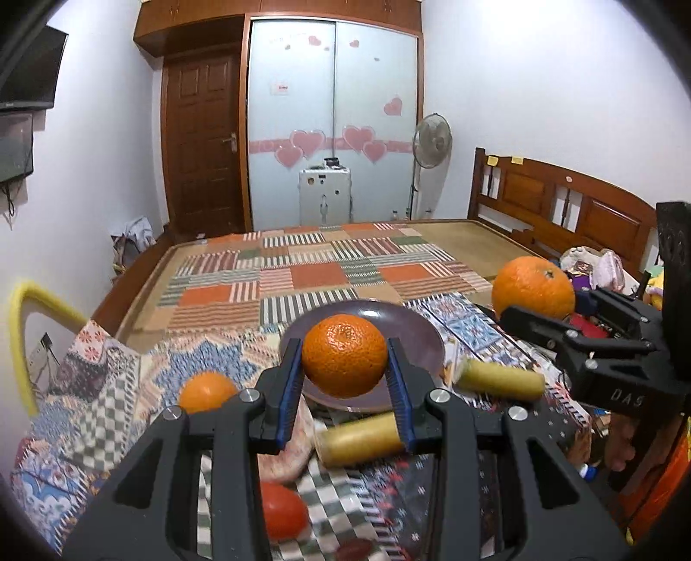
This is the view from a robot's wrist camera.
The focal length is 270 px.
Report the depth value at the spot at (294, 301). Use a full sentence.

The range from the camera to the spot at (294, 301) is 76.2 cm.

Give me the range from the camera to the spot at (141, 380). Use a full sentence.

The camera sees the spot at (141, 380) at a depth of 25.8 cm.

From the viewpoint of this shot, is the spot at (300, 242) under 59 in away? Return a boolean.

True

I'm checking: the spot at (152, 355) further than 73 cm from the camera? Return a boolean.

False

